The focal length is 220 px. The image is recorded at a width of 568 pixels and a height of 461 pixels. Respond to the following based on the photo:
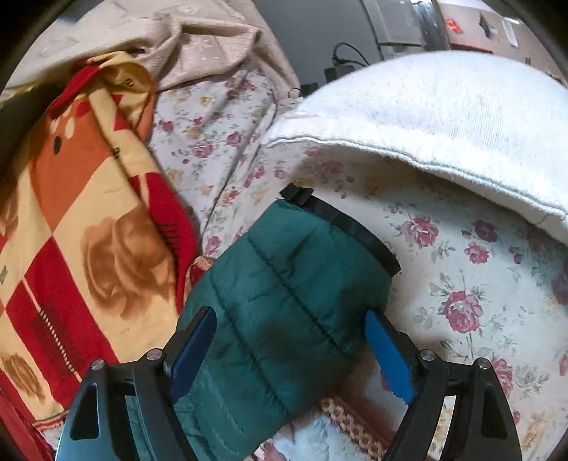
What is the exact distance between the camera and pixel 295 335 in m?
0.10

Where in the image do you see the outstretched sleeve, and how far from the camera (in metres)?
[284,301], 0.106 metres

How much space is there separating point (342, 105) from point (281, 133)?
0.05 meters

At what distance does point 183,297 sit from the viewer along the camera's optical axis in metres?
0.24

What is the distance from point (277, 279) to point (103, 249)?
283 millimetres

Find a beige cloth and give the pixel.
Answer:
[199, 46]

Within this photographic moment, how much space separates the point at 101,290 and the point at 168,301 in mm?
120

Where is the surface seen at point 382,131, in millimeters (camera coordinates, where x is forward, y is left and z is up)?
(102, -55, 68)

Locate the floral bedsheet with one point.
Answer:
(461, 283)

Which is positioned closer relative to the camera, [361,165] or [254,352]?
[254,352]

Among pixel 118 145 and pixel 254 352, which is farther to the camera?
pixel 118 145

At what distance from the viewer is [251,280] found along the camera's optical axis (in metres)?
0.12

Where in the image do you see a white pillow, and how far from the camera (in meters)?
(443,124), 0.081 meters

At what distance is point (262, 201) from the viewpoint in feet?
0.83

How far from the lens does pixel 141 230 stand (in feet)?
0.79

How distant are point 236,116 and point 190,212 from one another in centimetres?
18.6

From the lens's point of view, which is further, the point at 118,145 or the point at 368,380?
the point at 118,145

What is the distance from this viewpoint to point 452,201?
14.0 centimetres

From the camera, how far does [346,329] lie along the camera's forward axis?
0.333 ft

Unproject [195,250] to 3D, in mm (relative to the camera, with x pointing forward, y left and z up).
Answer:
(269, 118, 2)

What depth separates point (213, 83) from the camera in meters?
0.28
